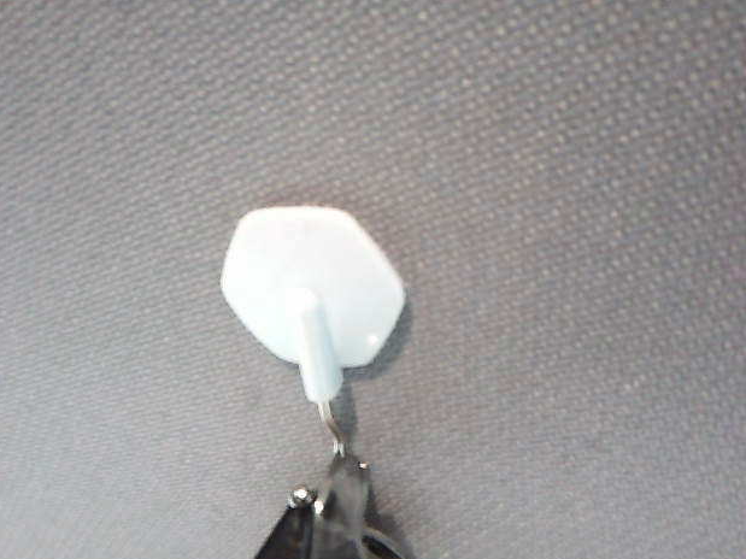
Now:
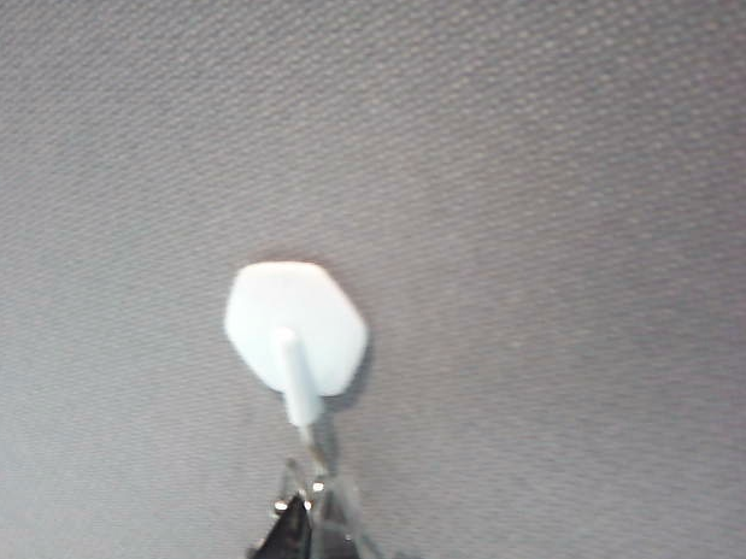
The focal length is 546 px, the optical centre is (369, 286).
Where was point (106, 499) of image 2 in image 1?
[84, 509]
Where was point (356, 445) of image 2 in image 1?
[389, 421]
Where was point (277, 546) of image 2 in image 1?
on the gripper
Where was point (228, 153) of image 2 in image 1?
[215, 66]
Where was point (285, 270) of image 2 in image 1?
[298, 216]
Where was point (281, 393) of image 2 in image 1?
[296, 366]
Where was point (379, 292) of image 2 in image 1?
[420, 234]
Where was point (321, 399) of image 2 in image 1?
[345, 371]
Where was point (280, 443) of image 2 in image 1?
[295, 427]
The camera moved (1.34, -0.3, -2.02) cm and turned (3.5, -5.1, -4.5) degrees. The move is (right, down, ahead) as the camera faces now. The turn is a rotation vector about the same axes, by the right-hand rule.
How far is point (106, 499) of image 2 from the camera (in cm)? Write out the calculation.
In image 1: (84, 509)
Lens distortion: small
Without the rotation = (84, 509) rotated by (-3.5, 5.1, 4.5) degrees = (120, 517)
Parallax in y = 517 - 499 = 18 px
Pixels from centre = 517 - 286 = 231 px
Depth = (focal length · move down - pixels from centre · move ahead) / parallax = (546 · (-0.3) - 231 · (-2.02)) / 18 = (-163.8 - (-466.62)) / 18 = 302.82 / 18 = 16.8 cm
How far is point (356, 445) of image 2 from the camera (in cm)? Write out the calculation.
In image 1: (389, 421)
Lens distortion: small
Without the rotation = (389, 421) rotated by (-3.5, 5.1, 4.5) degrees = (426, 461)
Parallax in x = 426 - 356 = 70 px
Pixels from centre = 426 - 369 = 57 px
Depth = (focal length · move right - pixels from centre · move ahead) / parallax = (546 · 1.34 - 57 · (-2.02)) / 70 = (731.64 - (-115.14)) / 70 = 846.78 / 70 = 12.1 cm
